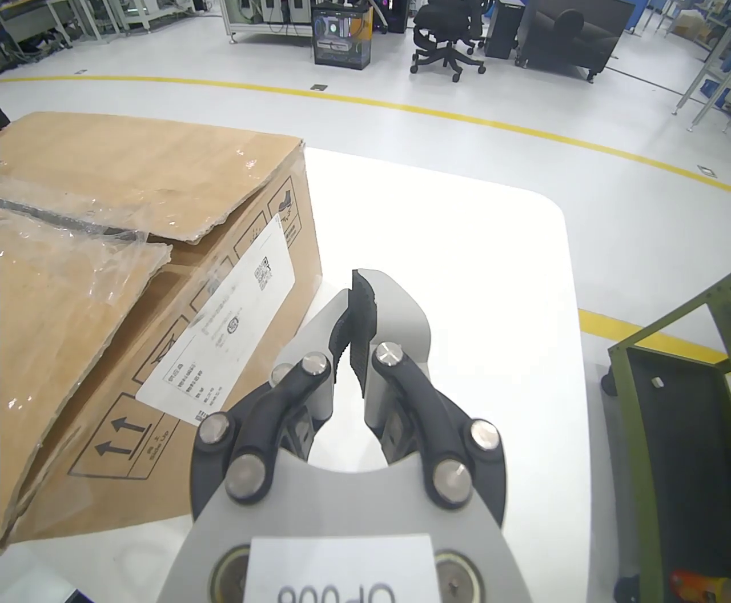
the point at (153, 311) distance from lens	12 centimetres
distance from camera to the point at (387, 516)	5 centimetres
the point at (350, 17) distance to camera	209 centimetres
